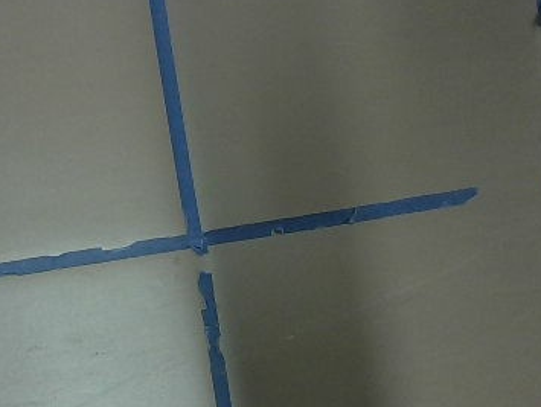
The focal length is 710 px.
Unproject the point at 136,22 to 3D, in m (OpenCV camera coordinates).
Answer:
(-0.085, -0.115, 0.451)

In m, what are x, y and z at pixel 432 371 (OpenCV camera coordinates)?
(0.108, 0.112, 0.480)

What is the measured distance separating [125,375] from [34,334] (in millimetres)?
67

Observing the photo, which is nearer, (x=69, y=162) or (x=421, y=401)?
(x=69, y=162)

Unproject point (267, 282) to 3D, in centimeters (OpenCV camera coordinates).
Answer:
(-0.2, 5.2, 46.6)

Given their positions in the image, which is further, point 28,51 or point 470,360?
point 470,360

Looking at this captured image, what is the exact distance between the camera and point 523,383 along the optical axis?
0.487 metres

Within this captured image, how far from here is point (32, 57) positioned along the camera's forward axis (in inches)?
17.51

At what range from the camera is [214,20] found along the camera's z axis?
456 mm

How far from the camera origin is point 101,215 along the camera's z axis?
45.3 cm

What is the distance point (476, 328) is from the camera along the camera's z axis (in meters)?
0.482

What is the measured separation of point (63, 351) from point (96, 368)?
25 millimetres

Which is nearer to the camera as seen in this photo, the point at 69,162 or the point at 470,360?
the point at 69,162

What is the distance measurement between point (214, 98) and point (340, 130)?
84mm

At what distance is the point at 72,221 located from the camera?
1.479ft

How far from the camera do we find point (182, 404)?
463mm

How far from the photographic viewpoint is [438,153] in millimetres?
475

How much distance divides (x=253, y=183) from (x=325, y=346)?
119mm

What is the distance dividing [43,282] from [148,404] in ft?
0.353

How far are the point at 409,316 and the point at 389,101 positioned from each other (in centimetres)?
14.1

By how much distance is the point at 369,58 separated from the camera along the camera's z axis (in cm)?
46.8
